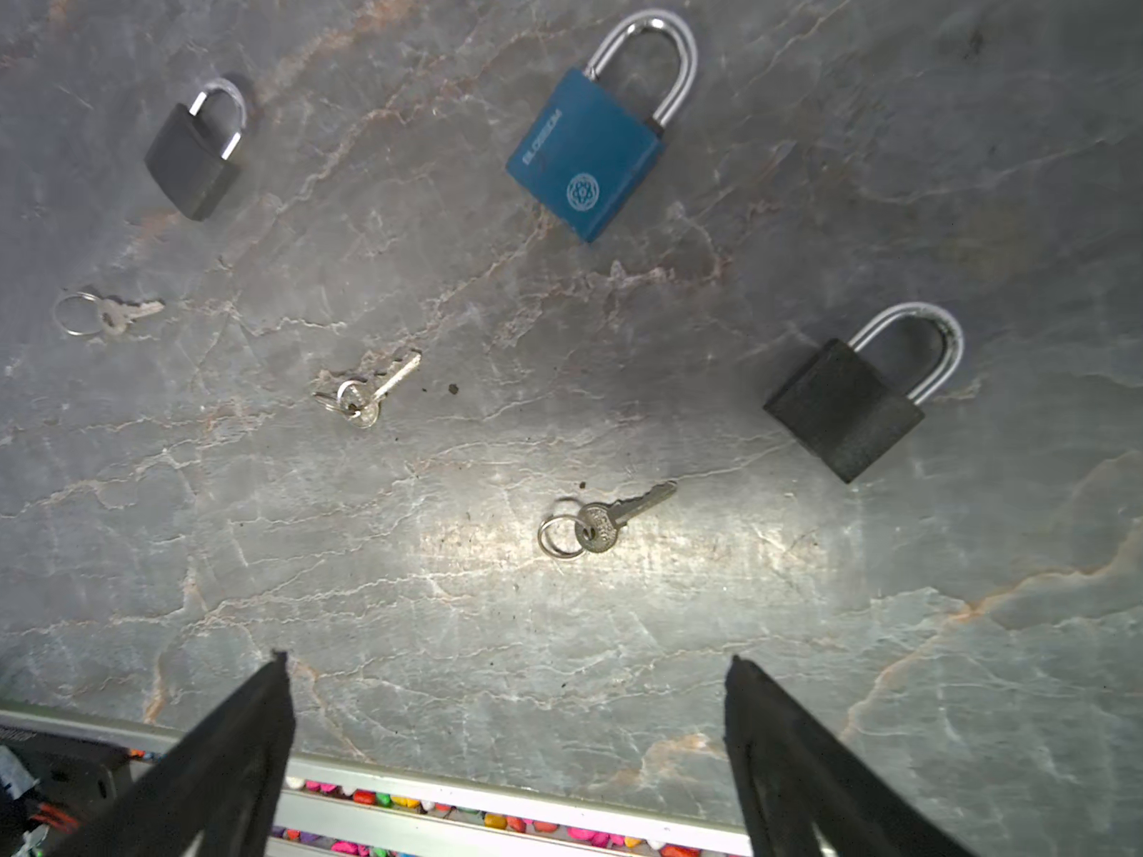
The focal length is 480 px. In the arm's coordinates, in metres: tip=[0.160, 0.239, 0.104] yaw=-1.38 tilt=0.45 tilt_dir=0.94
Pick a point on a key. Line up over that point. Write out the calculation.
Key: at (608, 515)
Where the gripper would land: (579, 518)
Gap right in the picture ≈ 0.011 m
Gap up in the picture ≈ 0.002 m
Picture right, in the arm's axes = (cos(yaw), sin(yaw)) = (cos(-1.38), sin(-1.38)) = (0.190, -0.982)
Picture up, in the arm's axes = (-sin(yaw), cos(yaw)) = (0.982, 0.190)
Move = gap right · picture right + gap up · picture up = 0.011 · (0.190, -0.982) + 0.002 · (0.982, 0.190) = (0.004, -0.010) m
Target = tip + move = (0.160, 0.239) + (0.004, -0.010) = (0.164, 0.229) m
Distance to move = √(0.004² + (-0.010)²) = 0.011 m
Lined up to begin with (within 0.02 m)? 0.011 < 0.02, so yes
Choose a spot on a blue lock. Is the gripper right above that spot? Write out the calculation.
Blue lock: at (589, 150)
Where the gripper would land: (579, 518)
Gap right in the picture ≈ 0.003 m
Gap up in the picture ≈ 0.117 m
Picture right, in the arm's axes = (cos(yaw), sin(yaw)) = (cos(-1.38), sin(-1.38)) = (0.190, -0.982)
Picture up, in the arm's axes = (-sin(yaw), cos(yaw)) = (0.982, 0.190)
Move = gap right · picture right + gap up · picture up = 0.003 · (0.190, -0.982) + 0.117 · (0.982, 0.190) = (0.115, 0.019) m
Target = tip + move = (0.160, 0.239) + (0.115, 0.019) = (0.275, 0.258) m
Distance to move = √(0.115² + 0.019²) = 0.117 m
Lined up (within 0.02 m)? 0.117 ≥ 0.02, so no
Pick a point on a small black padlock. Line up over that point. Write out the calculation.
Small black padlock: at (846, 415)
Where the gripper would land: (579, 518)
Gap right in the picture ≈ 0.080 m
Gap up in the picture ≈ 0.042 m
Picture right, in the arm's axes = (cos(yaw), sin(yaw)) = (cos(-1.38), sin(-1.38)) = (0.190, -0.982)
Picture up, in the arm's axes = (-sin(yaw), cos(yaw)) = (0.982, 0.190)
Move = gap right · picture right + gap up · picture up = 0.080 · (0.190, -0.982) + 0.042 · (0.982, 0.190) = (0.056, -0.071) m
Target = tip + move = (0.160, 0.239) + (0.056, -0.071) = (0.216, 0.168) m
Distance to move = √(0.056² + (-0.071)²) = 0.090 m
Lined up to begin with (within 0.02 m)? 0.090 ≥ 0.02, so no
